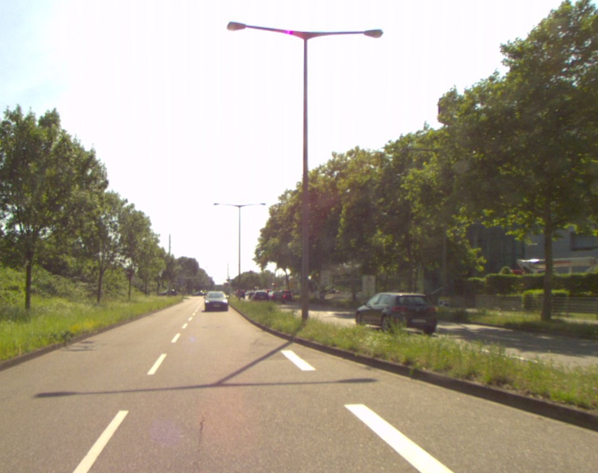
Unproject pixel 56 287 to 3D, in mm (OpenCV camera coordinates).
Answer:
(-17226, 3494, 33349)

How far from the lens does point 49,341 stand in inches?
510

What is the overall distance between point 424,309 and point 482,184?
8419 millimetres

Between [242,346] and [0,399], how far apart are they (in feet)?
25.0

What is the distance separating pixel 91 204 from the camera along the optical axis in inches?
835

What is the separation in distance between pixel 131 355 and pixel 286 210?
6014 cm

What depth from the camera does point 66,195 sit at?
24.6 metres

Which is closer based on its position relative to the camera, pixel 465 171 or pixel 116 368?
pixel 116 368

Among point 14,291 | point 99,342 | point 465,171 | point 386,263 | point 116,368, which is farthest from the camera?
point 386,263

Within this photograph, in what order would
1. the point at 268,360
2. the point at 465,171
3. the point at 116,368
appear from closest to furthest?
the point at 116,368 < the point at 268,360 < the point at 465,171

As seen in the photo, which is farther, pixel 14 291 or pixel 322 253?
pixel 322 253

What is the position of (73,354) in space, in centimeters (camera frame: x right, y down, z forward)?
(-608, 312, 1256)

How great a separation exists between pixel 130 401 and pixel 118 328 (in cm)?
1530

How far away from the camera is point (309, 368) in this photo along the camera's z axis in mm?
10463

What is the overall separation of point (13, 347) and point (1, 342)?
1004 mm

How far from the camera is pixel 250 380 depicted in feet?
29.7

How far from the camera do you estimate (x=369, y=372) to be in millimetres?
9980

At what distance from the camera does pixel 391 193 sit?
37773 millimetres

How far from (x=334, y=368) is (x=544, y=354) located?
271 inches

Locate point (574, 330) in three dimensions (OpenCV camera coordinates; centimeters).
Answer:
(969, 356, 2051)

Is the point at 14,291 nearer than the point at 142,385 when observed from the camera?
No

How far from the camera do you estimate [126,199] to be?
3805 cm

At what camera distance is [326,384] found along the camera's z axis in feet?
28.2
